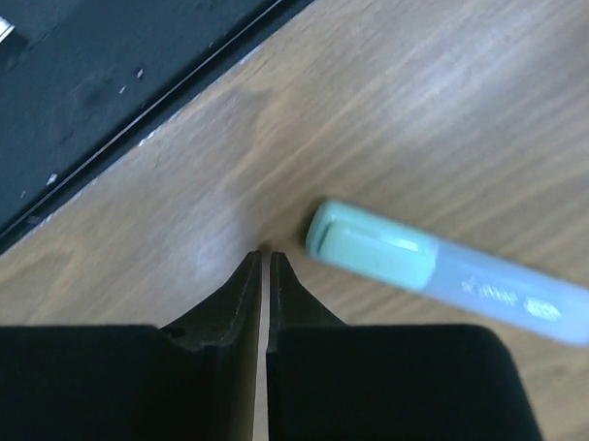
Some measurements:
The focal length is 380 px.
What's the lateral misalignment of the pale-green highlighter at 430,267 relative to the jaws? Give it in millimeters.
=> Maybe 60 millimeters right.
